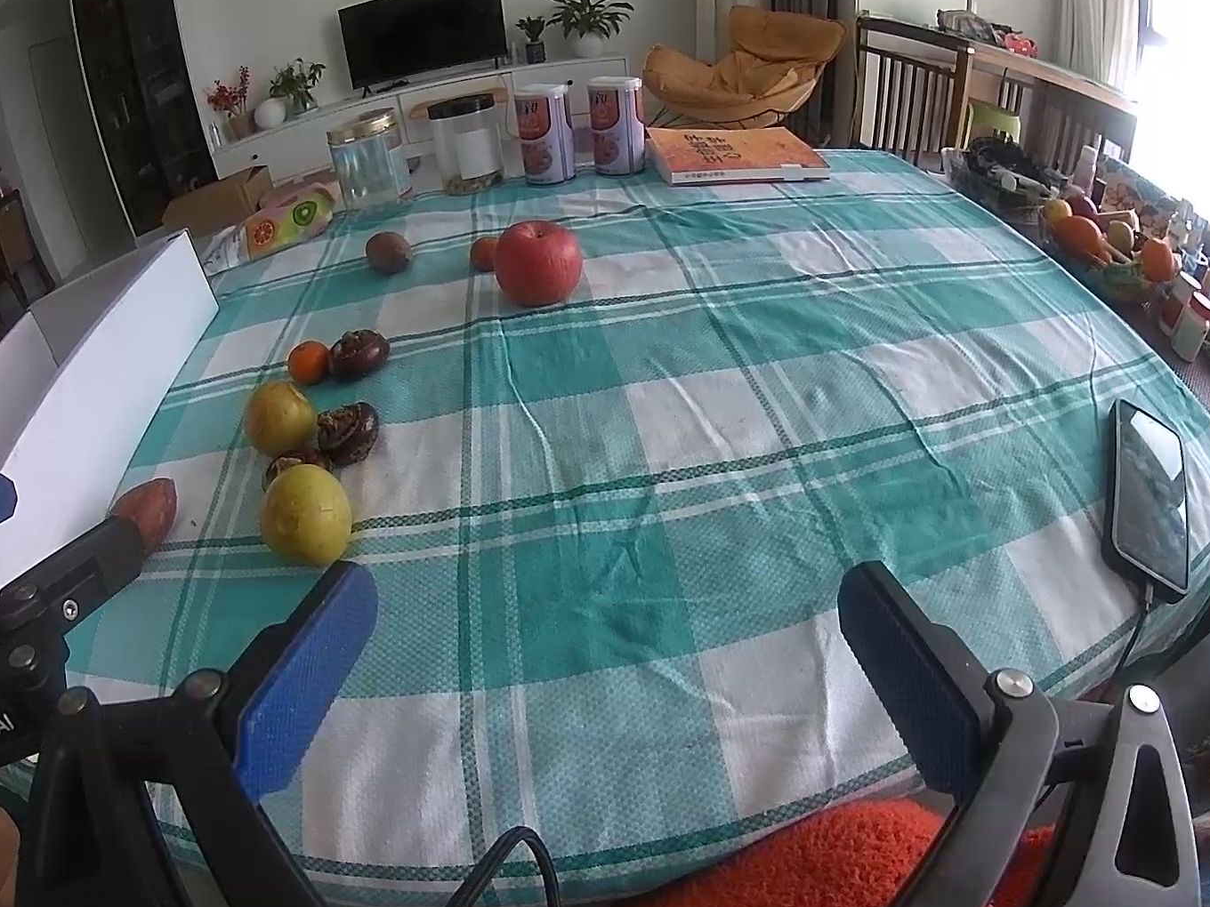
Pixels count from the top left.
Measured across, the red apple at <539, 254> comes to 2.6 in.
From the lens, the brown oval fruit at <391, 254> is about 18.3 in away.
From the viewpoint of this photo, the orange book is 23.9 in away.
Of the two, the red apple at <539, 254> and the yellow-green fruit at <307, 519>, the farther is the red apple.
